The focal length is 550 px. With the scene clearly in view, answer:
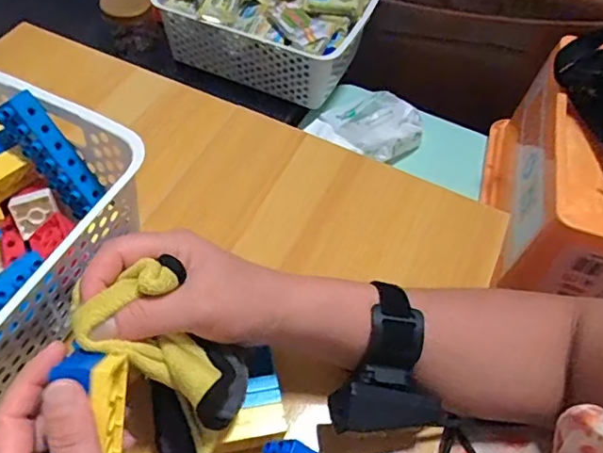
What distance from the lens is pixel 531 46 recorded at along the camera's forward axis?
89.8cm

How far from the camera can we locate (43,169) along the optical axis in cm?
43.1

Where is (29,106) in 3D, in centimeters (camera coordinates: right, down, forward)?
(-21.1, -9.3, 41.2)

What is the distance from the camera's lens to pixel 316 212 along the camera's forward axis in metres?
0.531

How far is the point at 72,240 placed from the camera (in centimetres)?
36.4

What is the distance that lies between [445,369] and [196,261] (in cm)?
18.7

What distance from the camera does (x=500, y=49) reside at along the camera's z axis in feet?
3.029

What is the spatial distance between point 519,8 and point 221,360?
0.775 m

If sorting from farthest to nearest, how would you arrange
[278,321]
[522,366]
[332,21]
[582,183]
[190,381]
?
[332,21]
[582,183]
[522,366]
[278,321]
[190,381]

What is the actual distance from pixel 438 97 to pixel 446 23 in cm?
21.3

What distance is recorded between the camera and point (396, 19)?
0.944 meters

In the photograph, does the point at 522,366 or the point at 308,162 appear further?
the point at 308,162

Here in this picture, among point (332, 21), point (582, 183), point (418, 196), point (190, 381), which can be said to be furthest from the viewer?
point (332, 21)

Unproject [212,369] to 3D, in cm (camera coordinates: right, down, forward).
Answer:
(-5.2, 8.3, 31.6)

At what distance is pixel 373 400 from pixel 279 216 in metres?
0.215

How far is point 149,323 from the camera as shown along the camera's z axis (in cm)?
30.5

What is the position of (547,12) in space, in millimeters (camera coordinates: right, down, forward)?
(375, -327, 857)

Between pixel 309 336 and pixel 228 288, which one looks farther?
pixel 309 336

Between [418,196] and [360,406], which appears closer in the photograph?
[360,406]

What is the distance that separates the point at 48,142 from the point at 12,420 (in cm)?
22.9

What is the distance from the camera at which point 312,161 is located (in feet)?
1.782

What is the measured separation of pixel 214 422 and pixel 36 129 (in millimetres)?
262

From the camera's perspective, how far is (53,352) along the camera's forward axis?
28.8 cm
